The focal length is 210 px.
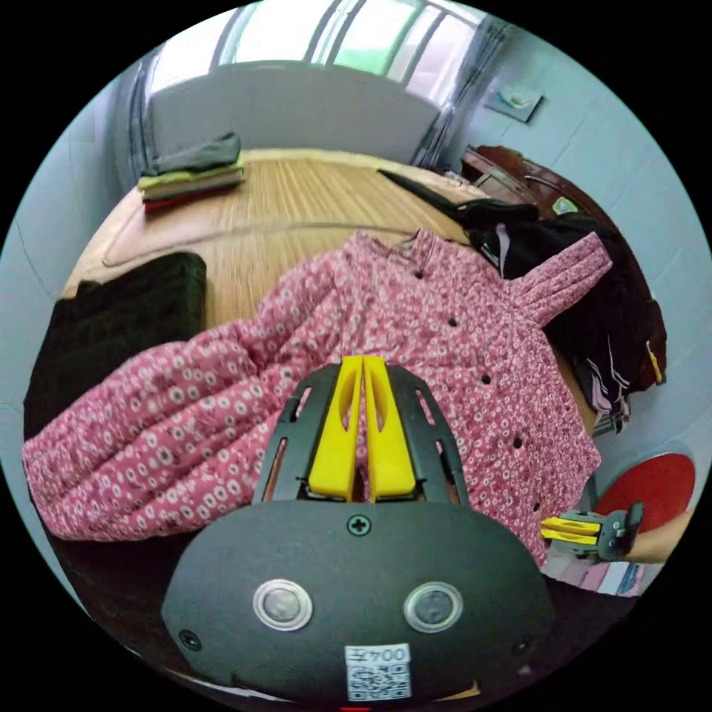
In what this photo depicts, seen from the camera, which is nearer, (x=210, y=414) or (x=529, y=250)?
(x=210, y=414)

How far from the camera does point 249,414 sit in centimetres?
15.2

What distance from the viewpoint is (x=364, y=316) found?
0.792 feet

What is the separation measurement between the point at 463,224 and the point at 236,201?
0.70m

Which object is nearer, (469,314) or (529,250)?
(469,314)

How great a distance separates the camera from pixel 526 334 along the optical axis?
34.1cm

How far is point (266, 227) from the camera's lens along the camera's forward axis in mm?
320

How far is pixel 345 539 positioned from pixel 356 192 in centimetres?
69.8

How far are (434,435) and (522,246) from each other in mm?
725

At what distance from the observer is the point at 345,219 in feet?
1.27

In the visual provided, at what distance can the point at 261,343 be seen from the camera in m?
0.18

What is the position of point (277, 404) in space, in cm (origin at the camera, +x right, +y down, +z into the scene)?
(-6.9, 3.6, 17.2)

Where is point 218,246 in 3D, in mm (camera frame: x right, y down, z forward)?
(-235, -196, 274)

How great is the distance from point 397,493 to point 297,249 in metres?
0.36

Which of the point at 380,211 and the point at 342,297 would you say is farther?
the point at 380,211

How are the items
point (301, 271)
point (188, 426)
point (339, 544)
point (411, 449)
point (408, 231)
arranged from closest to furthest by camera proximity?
point (339, 544) < point (411, 449) < point (188, 426) < point (301, 271) < point (408, 231)

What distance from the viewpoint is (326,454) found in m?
0.07

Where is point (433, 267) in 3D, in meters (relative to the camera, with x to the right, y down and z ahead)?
(0.136, -0.172, 0.340)

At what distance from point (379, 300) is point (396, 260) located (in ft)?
0.36

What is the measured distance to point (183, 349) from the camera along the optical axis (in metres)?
0.14

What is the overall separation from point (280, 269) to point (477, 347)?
1.028ft

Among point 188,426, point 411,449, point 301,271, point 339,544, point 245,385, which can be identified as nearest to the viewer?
point 339,544

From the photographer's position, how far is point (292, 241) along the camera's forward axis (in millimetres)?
315
